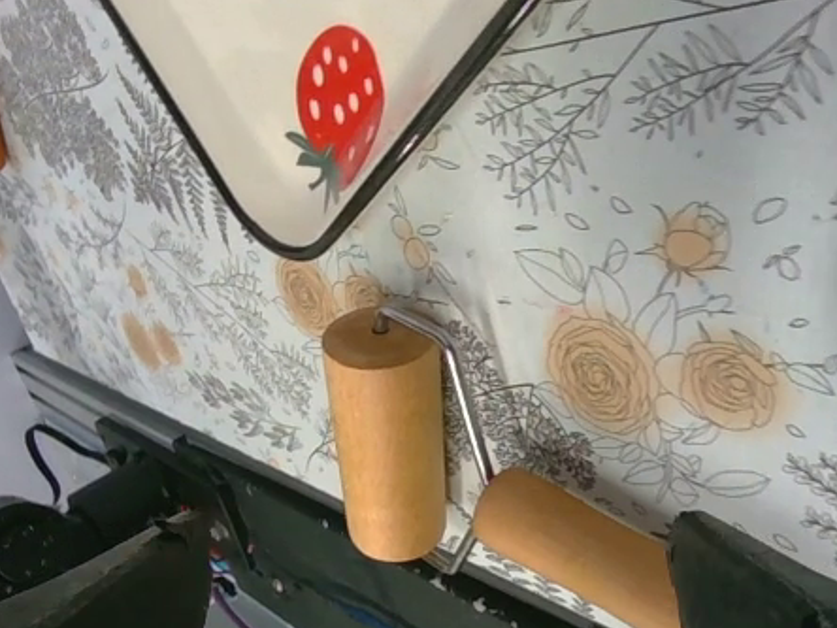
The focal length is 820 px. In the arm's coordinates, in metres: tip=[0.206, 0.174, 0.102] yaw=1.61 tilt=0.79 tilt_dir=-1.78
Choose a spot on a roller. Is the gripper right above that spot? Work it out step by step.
Roller: at (534, 523)
Spot straight below the gripper: (719, 309)
Gap right in the image ~ -0.031 m
Gap up in the image ~ -0.081 m
Image right, in the arm's axes = (cos(yaw), sin(yaw)) = (cos(1.61), sin(1.61)) = (-0.039, 0.999)
Image up, in the arm's axes = (-sin(yaw), cos(yaw)) = (-0.999, -0.039)
Move = gap right * image right + gap up * image up = -0.031 * (-0.039, 0.999) + (-0.081) * (-0.999, -0.039) = (0.082, -0.028) m
Target = tip + move = (0.206, 0.174) + (0.082, -0.028) = (0.288, 0.146) m
Length of the move = sqrt(0.082**2 + (-0.028)**2) = 0.087 m
Lined up (within 0.02 m)? 0.087 >= 0.02, so no
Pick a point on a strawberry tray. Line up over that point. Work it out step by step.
Strawberry tray: at (311, 57)
Spot straight below the gripper: (719, 309)
Gap right in the image ~ -0.150 m
Gap up in the image ~ 0.032 m
Image right, in the arm's axes = (cos(yaw), sin(yaw)) = (cos(1.61), sin(1.61)) = (-0.039, 0.999)
Image up, in the arm's axes = (-sin(yaw), cos(yaw)) = (-0.999, -0.039)
Move = gap right * image right + gap up * image up = -0.150 * (-0.039, 0.999) + 0.032 * (-0.999, -0.039) = (-0.026, -0.151) m
Target = tip + move = (0.206, 0.174) + (-0.026, -0.151) = (0.180, 0.023) m
Length of the move = sqrt((-0.026)**2 + (-0.151)**2) = 0.153 m
Already lined up (within 0.02 m)? 0.153 >= 0.02, so no
